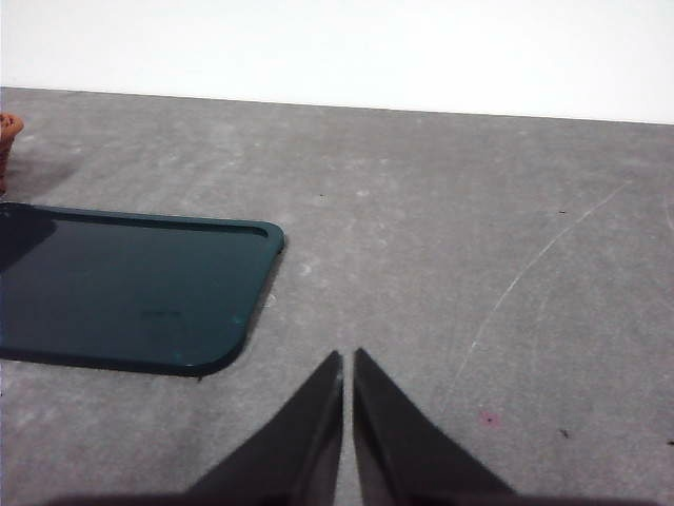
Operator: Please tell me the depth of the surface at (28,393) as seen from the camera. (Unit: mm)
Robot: roughly 257 millimeters
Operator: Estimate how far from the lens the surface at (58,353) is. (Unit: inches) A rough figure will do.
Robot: roughly 11 inches
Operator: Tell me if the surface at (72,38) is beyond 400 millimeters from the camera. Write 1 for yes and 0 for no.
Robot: 1
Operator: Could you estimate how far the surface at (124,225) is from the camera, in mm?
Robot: roughly 400 millimeters
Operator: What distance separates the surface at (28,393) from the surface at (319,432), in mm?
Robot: roughly 245 millimeters
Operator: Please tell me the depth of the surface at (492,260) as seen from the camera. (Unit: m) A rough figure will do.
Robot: roughly 0.37 meters
